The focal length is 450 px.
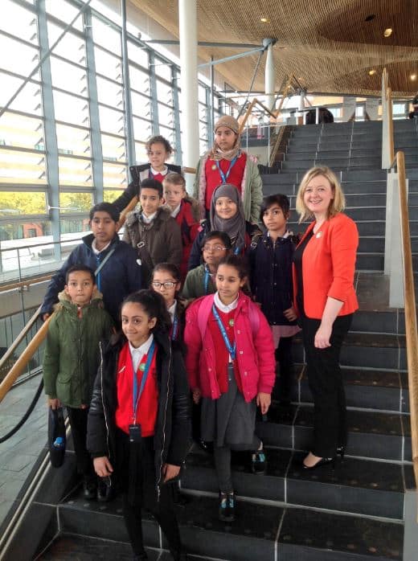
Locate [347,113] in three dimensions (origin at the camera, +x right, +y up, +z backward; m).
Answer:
(3.34, 4.01, -10.91)

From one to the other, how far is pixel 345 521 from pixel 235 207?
1.88 meters

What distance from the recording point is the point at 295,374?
10.6 ft

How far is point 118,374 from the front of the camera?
7.09ft

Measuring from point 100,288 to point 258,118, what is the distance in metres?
6.26

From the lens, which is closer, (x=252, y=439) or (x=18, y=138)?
(x=252, y=439)

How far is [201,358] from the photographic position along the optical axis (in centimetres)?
240

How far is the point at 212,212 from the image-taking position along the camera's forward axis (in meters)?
2.99

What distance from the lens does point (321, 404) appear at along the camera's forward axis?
8.00ft

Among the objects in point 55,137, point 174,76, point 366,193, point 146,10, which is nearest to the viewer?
point 366,193

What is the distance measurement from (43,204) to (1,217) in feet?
4.72

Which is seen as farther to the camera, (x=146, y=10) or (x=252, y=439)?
(x=146, y=10)

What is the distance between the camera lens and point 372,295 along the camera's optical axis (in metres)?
3.89

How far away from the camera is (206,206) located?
11.5 feet

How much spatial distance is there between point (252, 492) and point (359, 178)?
4959 millimetres

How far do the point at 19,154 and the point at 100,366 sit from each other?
329 inches

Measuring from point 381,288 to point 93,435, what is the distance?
9.66 ft

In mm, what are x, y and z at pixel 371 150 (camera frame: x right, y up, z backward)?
(2705, 2157, -7539)

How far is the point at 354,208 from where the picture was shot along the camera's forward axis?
5531 millimetres

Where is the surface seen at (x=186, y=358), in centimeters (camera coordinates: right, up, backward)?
(-12, -41, -239)

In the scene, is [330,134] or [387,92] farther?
[330,134]

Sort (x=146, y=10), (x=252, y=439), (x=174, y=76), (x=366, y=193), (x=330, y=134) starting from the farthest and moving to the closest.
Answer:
1. (x=174, y=76)
2. (x=146, y=10)
3. (x=330, y=134)
4. (x=366, y=193)
5. (x=252, y=439)

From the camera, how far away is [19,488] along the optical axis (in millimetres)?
2729
